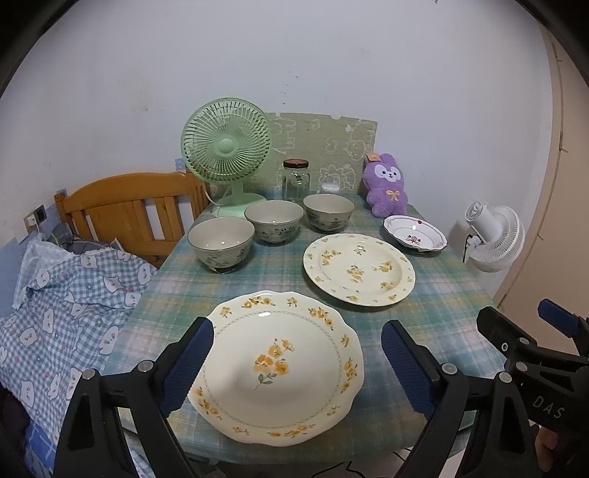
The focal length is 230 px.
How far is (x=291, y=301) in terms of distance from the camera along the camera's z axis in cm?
32.1

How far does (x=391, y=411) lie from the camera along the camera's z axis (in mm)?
207

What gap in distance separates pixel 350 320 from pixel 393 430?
0.18m

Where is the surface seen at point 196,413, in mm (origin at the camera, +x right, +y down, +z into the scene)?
(-117, 183, 197)

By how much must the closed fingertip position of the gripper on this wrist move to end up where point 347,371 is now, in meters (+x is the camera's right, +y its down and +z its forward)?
(0.059, 0.099, 0.104)

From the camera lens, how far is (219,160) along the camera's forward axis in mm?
457

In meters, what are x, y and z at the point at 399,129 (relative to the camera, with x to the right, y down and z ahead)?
(0.346, -0.428, 0.616)

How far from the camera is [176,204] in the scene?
0.74 metres

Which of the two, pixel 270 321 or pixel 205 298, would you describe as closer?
pixel 270 321

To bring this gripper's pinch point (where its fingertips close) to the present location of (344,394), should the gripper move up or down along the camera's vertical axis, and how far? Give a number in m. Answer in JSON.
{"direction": "down", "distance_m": 0.114}

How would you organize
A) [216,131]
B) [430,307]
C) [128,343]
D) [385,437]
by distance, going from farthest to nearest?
[216,131] → [430,307] → [128,343] → [385,437]

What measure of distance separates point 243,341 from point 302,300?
3.97 inches

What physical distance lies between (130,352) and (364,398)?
1.085 feet

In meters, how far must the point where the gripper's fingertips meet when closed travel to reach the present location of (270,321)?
0.19

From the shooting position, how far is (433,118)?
57.8 centimetres

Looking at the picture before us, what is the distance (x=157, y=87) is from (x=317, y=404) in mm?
941

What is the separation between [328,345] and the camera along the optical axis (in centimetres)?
27.8

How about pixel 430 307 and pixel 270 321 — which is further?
pixel 430 307

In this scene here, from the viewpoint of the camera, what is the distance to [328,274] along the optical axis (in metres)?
0.40

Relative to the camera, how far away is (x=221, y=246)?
43.1 cm

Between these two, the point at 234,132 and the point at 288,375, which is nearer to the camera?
the point at 288,375

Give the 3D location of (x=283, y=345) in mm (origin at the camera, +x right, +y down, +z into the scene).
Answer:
(-17, 118, 284)

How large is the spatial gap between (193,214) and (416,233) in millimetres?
735

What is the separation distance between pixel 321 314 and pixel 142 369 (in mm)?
259

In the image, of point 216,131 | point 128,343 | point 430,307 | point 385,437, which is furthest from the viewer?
point 216,131

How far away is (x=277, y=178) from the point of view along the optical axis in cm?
73.1

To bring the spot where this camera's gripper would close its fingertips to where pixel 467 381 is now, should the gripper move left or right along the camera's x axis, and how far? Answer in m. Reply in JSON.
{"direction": "right", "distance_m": 0.063}
